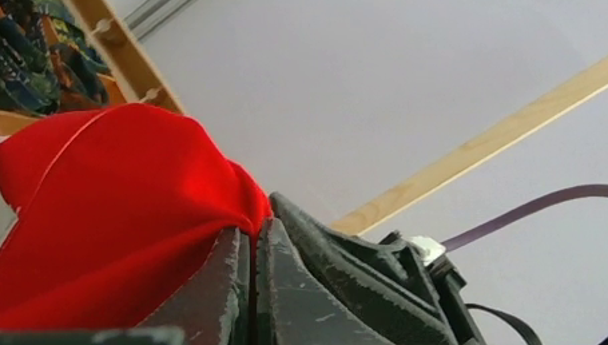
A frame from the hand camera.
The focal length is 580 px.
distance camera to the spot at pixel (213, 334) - 3.0 inches
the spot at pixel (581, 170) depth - 26.6 inches
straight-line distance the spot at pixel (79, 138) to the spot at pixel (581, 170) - 25.4 inches
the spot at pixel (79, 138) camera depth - 5.6 inches
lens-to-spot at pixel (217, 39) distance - 30.1 inches
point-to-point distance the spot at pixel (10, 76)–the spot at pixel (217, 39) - 14.4 inches
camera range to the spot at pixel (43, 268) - 5.4 inches
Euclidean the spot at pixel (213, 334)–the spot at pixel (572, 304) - 26.9 inches
